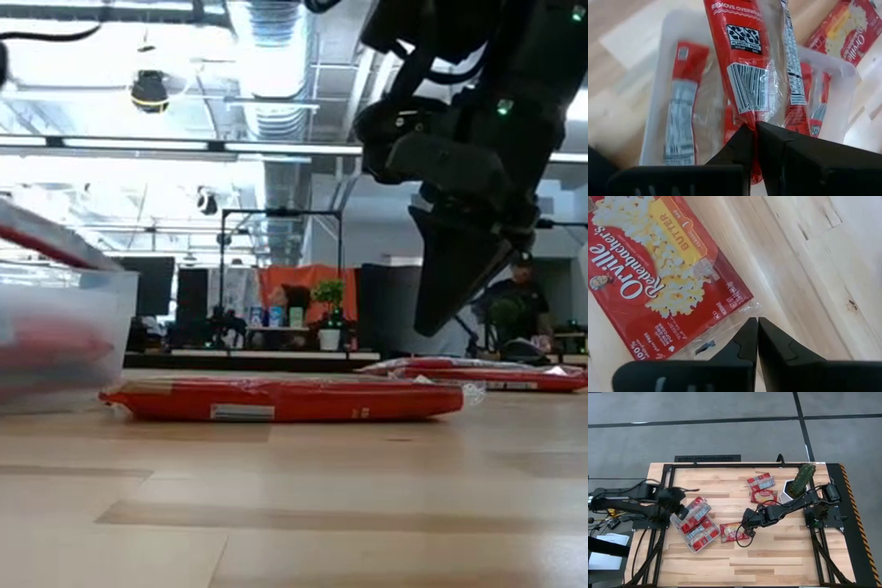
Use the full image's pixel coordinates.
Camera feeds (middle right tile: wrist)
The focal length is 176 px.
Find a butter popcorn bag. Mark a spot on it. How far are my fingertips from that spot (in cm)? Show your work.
Where the fingertips would meet: at (756, 324), depth ~ 10.9 cm
Butter popcorn bag: at (657, 272), depth ~ 13.6 cm
Ahead = object depth - fingertip depth = 13.6 - 10.9 = 2.7 cm
Right of the fingertips ~ -7.4 cm
Down from the fingertips ~ -3.6 cm
Distance = sqrt(ahead**2 + right**2 + down**2) = sqrt(2.7**2 + (-7.4)**2 + (-3.6)**2) = 8.7 cm
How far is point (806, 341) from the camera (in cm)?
15.0
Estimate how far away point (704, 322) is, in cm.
13.3
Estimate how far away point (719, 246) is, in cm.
16.3
